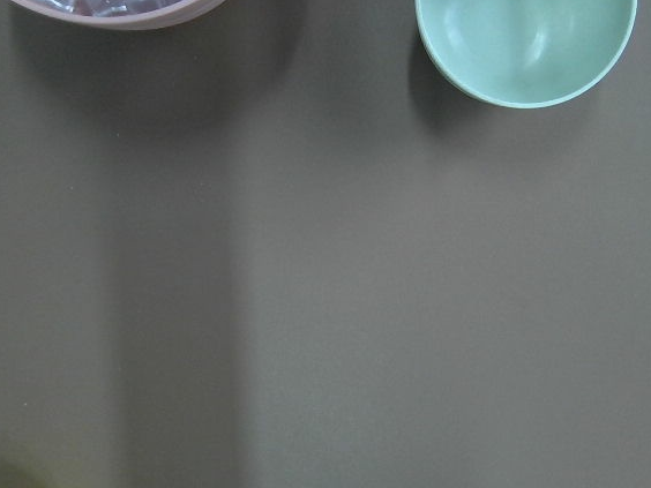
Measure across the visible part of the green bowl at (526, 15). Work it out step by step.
True size ≈ 13.1 cm
Edge pixels: (418, 21), (634, 21)
Size in pixels = 634 - 418 = 216 px
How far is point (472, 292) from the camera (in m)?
0.384
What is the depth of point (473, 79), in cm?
36.6
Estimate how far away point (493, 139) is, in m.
0.381
